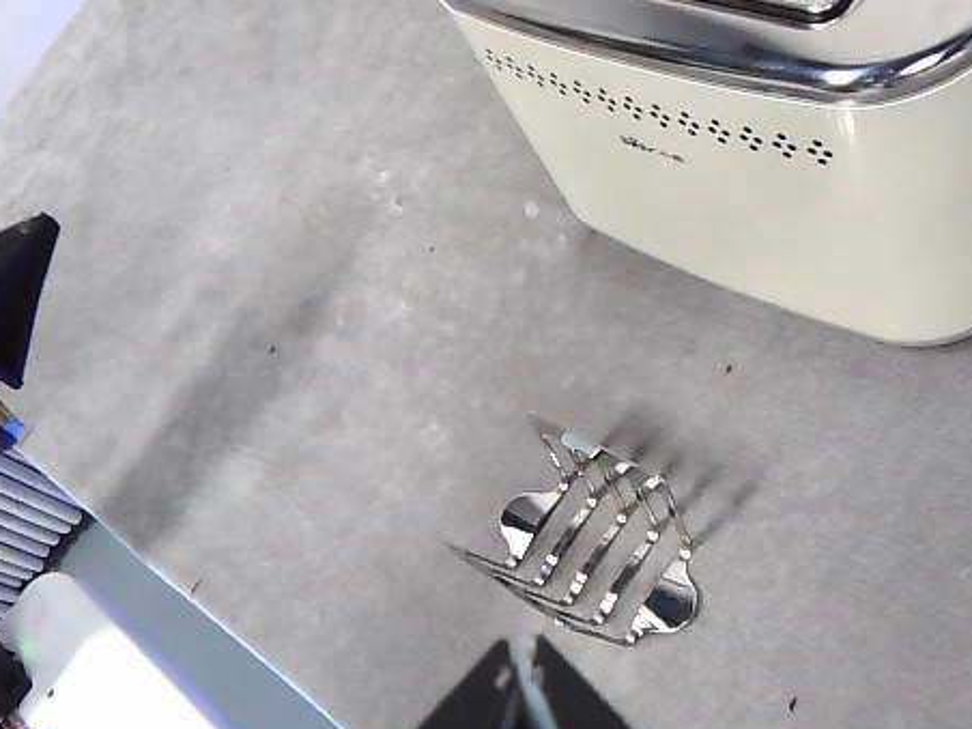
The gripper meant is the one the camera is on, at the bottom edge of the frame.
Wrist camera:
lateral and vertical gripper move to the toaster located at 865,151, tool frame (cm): right by 11.0, up by 5.6
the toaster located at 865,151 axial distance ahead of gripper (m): 0.225
